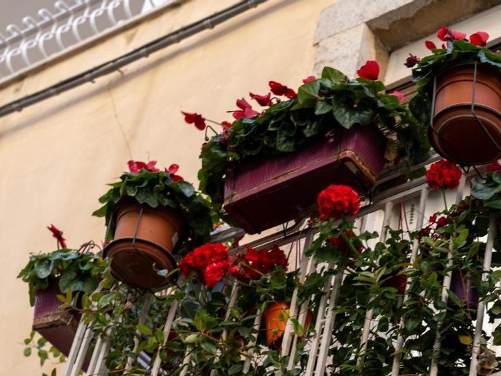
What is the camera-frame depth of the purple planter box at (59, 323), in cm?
560.5
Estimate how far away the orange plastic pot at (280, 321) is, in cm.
466.0
